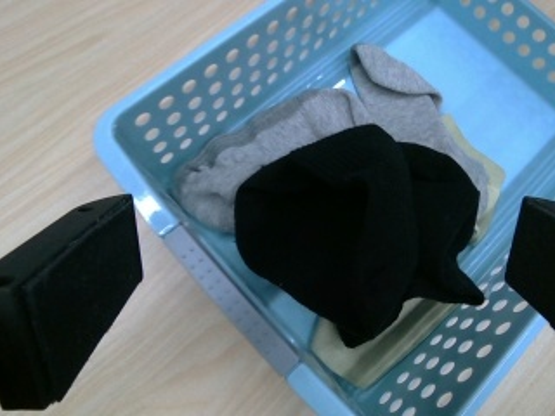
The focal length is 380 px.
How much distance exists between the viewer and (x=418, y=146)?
23.6cm

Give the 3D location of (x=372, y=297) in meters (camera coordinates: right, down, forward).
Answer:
(0.043, 0.041, 0.169)

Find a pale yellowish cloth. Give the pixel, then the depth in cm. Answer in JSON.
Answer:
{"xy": [365, 359], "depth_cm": 22.6}

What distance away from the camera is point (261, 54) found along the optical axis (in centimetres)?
23.1

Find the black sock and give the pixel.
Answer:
(359, 226)

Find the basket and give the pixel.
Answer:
[139,163]

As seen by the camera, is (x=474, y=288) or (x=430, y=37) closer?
(x=474, y=288)

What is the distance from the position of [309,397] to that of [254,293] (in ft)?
0.306

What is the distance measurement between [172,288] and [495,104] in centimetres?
27.8

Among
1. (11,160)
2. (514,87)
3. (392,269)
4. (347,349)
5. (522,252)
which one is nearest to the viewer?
(522,252)

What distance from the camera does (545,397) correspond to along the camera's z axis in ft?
0.768

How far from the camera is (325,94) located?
274 mm

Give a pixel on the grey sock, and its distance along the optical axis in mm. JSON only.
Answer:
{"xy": [295, 130], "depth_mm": 266}

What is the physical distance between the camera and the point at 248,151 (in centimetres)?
24.9

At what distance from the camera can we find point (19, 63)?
0.930ft

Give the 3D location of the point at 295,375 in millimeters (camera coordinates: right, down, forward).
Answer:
(8, 69, 156)

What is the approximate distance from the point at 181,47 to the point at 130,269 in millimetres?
248

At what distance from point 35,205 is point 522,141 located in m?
0.354

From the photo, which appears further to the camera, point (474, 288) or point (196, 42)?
point (196, 42)

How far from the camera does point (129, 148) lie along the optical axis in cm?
20.1

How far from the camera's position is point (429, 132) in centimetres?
25.4
